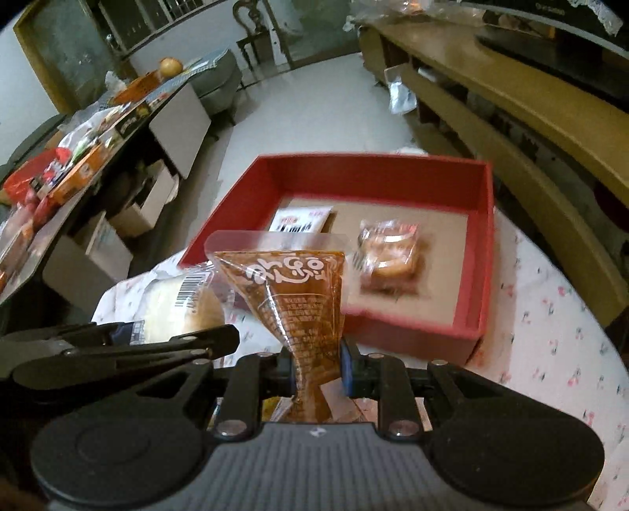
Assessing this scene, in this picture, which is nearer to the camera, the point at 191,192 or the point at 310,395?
the point at 310,395

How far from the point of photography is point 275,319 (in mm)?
125

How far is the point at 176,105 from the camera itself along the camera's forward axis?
38.29 inches

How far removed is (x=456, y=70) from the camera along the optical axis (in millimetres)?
300

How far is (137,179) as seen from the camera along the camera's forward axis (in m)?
0.815

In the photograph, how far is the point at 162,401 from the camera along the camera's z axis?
2.38 inches

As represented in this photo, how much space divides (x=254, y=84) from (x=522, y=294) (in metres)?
2.487

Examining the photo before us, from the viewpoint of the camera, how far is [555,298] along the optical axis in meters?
0.213

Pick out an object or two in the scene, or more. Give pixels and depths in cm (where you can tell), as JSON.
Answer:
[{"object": "clear-wrapped pale round bun", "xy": [177, 302]}, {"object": "barcode", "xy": [300, 227]}, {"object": "clear-wrapped orange pastry", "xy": [389, 255]}, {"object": "open red cardboard box", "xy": [481, 252]}, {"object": "white cherry-print tablecloth", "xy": [550, 334], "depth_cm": 19.8}]

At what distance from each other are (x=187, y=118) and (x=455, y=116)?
1.126 m

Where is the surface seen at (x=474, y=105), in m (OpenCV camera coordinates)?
(0.246, -0.264, 0.358)

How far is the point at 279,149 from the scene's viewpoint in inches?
43.68

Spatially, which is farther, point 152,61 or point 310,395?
point 152,61

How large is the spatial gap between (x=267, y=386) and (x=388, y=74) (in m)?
1.010

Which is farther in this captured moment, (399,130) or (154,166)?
(399,130)

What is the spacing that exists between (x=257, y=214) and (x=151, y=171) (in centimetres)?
71.6

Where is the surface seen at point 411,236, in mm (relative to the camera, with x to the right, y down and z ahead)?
(89, -35, 269)

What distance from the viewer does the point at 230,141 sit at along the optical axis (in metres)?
1.335
